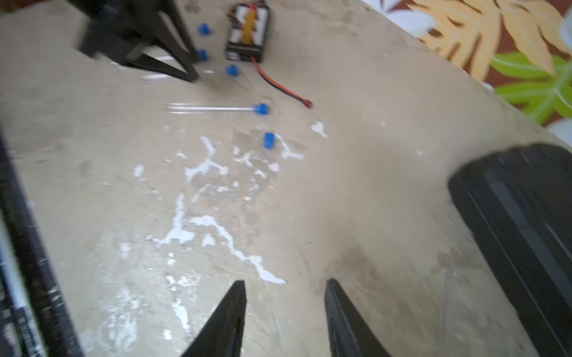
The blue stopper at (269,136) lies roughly twenty-three centimetres from the fingertips.
